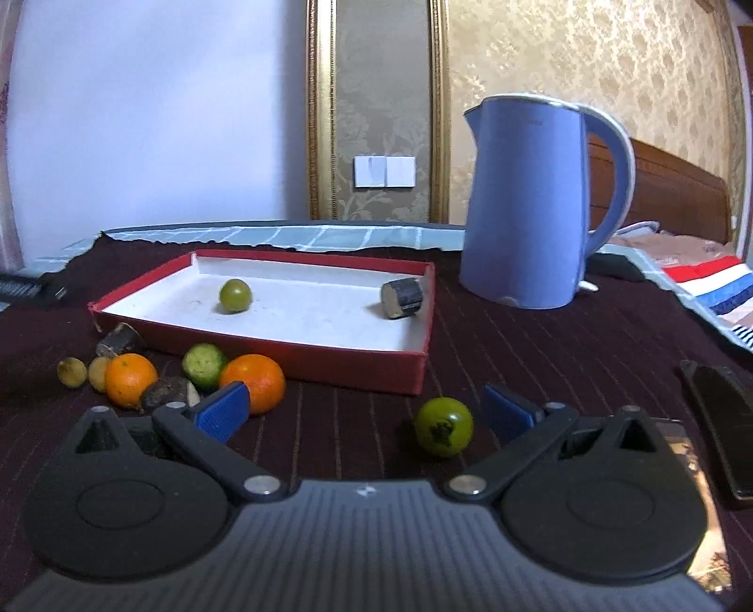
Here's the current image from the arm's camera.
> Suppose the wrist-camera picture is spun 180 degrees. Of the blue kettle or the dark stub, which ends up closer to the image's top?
The dark stub.
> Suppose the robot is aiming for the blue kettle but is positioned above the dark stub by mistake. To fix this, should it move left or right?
Right.
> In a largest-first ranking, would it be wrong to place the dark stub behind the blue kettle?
No.
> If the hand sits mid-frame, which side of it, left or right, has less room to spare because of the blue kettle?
Right.
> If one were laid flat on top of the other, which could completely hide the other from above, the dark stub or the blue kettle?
The blue kettle.
